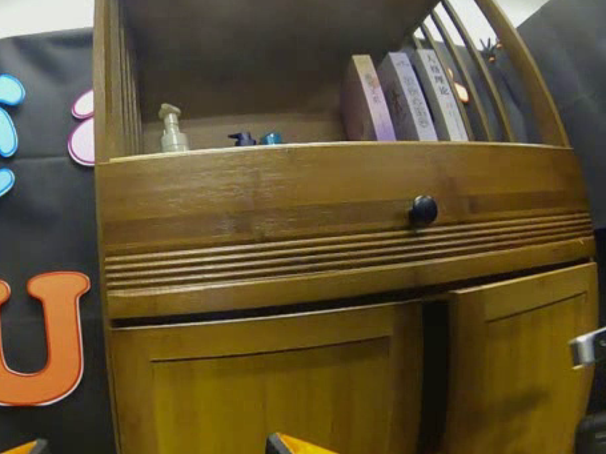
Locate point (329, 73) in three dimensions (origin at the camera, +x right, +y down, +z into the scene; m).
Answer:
(0.071, -0.342, 0.807)

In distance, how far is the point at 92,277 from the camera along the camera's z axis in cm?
65.2

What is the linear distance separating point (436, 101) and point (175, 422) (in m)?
0.658

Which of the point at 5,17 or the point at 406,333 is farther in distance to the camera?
the point at 5,17

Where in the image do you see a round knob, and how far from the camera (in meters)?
(422, 209), 0.362 meters

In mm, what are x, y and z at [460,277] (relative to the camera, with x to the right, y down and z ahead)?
(148, 48, 374)

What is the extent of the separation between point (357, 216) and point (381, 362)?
0.140m

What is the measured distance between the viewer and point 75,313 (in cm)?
62.4

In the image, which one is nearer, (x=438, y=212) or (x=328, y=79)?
(x=438, y=212)

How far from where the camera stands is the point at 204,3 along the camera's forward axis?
1.905 ft

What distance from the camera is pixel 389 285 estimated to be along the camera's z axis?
351 mm

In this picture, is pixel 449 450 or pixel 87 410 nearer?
pixel 449 450

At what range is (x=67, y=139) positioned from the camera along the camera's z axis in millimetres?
696

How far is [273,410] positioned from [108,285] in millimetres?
173

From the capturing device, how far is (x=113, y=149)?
1.120 ft

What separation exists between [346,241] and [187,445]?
0.224 meters

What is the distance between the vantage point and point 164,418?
0.281 meters

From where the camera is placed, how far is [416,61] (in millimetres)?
709
